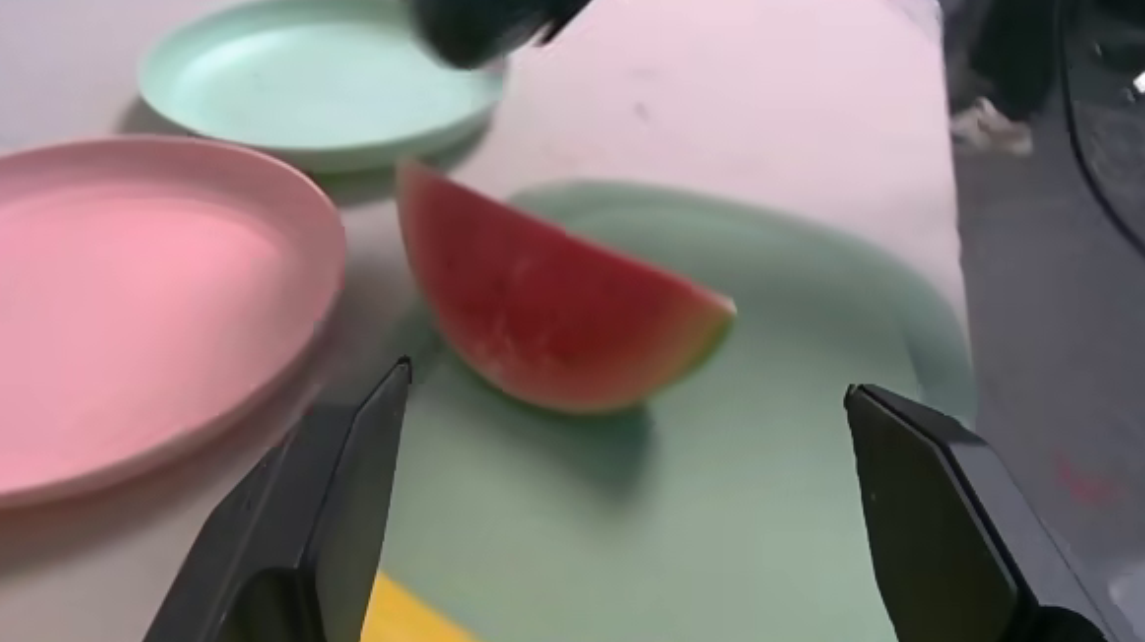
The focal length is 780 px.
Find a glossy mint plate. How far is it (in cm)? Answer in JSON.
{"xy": [322, 81], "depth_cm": 42.2}
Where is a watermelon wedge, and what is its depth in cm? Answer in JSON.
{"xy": [576, 327], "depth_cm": 24.1}
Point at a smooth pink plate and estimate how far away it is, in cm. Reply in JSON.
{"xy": [134, 284], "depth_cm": 30.3}
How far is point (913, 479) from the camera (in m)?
0.10
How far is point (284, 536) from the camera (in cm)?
8.3
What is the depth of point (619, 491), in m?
0.26
